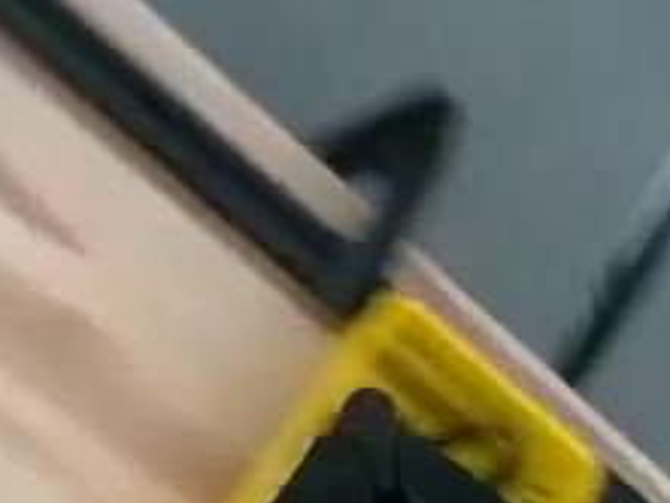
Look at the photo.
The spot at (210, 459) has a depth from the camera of 0.379 metres.
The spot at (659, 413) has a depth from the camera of 1.513 metres.
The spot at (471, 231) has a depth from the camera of 1.406 metres.
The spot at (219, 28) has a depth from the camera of 1.278 metres.
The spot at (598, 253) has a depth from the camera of 1.496 metres.
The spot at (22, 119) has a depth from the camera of 0.361 metres.
